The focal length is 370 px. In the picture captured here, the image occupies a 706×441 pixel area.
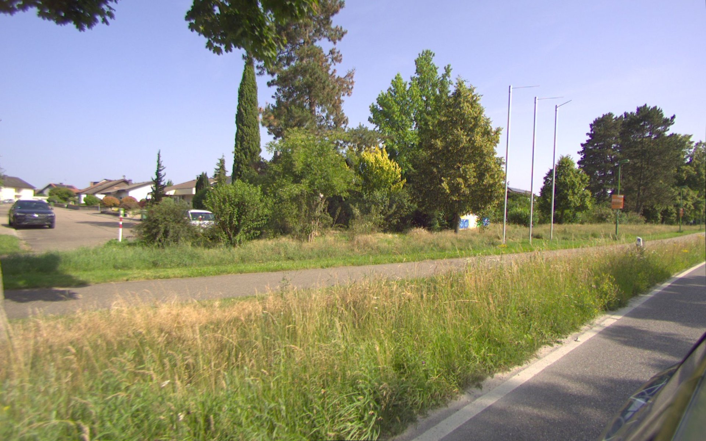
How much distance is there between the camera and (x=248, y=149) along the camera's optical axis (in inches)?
1182

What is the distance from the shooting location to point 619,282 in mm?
6951

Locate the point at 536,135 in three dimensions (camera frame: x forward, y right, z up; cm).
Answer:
(2022, 1043, 429)

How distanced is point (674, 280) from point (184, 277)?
1156 cm

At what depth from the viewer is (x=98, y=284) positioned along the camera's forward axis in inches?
244

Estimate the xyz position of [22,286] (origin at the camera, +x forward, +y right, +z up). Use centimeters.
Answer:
(598, -532, -110)

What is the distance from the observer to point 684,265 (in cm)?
1139

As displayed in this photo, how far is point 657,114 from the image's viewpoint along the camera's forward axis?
5788cm

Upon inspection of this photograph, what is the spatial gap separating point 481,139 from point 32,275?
1857 cm

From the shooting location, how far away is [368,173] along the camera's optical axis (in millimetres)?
25248

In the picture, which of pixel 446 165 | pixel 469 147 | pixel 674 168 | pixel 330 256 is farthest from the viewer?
pixel 674 168

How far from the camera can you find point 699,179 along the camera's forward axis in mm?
74218

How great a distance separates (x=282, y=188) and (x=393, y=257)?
5.13m

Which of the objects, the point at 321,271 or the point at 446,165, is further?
the point at 446,165

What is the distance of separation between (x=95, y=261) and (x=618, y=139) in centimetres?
7238

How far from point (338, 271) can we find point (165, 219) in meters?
5.83

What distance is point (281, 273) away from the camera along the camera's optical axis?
7.84m

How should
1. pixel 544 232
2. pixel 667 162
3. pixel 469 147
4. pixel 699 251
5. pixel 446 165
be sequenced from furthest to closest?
pixel 667 162, pixel 544 232, pixel 446 165, pixel 469 147, pixel 699 251

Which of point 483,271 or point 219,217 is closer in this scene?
point 483,271

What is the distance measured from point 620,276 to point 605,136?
224 feet

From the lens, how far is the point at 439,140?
19.8m

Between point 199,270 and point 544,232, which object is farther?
point 544,232

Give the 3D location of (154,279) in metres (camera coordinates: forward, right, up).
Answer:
(6.78, -3.59, -1.14)
